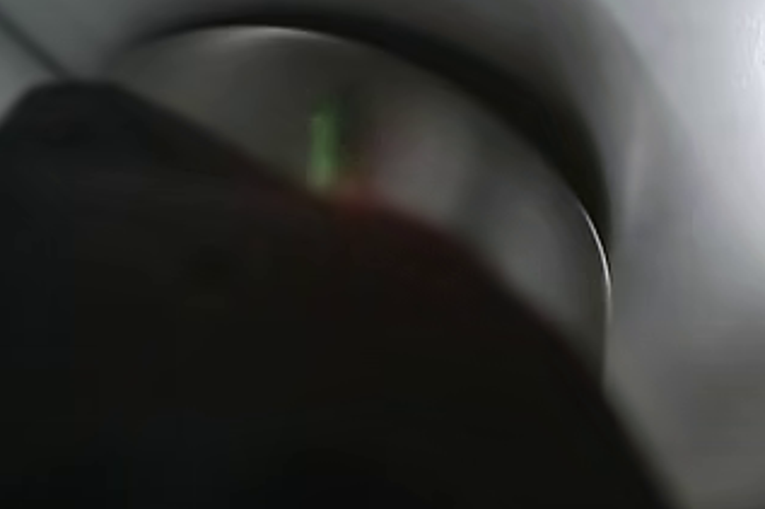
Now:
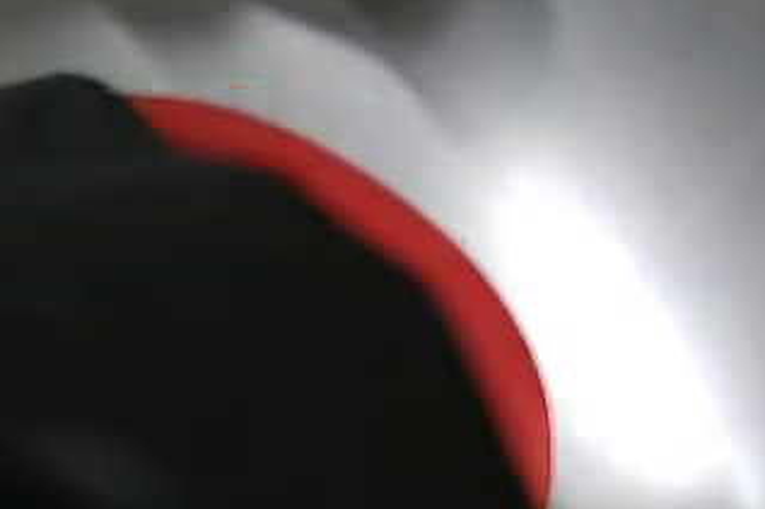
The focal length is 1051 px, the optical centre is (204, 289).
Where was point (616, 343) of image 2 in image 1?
out of view
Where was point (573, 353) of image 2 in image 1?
out of view
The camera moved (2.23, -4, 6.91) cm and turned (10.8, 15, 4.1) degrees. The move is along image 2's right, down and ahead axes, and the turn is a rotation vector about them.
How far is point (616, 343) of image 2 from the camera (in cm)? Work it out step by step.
Match in image 1: out of view, so can't triangulate
Depth ≈ 18.4 cm
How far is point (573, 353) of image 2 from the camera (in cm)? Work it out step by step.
Match in image 1: out of view, so can't triangulate
Depth ≈ 18.8 cm
